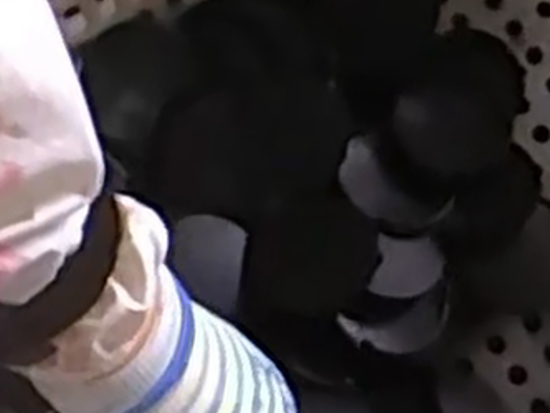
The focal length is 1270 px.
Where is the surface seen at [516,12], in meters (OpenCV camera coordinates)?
(0.133, -0.107, 0.703)

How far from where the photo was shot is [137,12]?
61.7cm

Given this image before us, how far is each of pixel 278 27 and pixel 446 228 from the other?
0.132 m

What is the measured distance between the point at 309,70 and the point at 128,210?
0.775ft

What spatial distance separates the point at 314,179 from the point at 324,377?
4.14 inches

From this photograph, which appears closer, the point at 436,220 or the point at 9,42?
the point at 9,42

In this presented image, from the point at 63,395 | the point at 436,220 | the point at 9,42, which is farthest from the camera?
the point at 436,220

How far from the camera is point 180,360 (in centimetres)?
43.3

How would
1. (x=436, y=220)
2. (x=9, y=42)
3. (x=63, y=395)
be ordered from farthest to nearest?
(x=436, y=220) → (x=63, y=395) → (x=9, y=42)

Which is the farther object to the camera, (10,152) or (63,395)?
(63,395)

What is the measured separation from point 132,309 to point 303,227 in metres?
0.275

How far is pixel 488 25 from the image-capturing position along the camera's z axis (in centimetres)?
69.7

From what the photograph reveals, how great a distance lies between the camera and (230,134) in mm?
622

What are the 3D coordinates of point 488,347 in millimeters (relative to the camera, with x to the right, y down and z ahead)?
(109, 72, 645)

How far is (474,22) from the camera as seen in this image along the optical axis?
2.293 feet

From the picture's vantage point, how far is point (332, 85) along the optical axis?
0.632m

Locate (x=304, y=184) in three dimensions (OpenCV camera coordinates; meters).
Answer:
(0.015, -0.011, 0.647)

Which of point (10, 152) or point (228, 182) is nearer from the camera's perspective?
point (10, 152)

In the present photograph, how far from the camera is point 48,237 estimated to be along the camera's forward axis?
366mm

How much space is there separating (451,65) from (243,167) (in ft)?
0.416

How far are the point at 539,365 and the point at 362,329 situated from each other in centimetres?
10.0

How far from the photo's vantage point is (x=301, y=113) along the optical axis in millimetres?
621

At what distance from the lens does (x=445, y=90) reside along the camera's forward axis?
662 mm
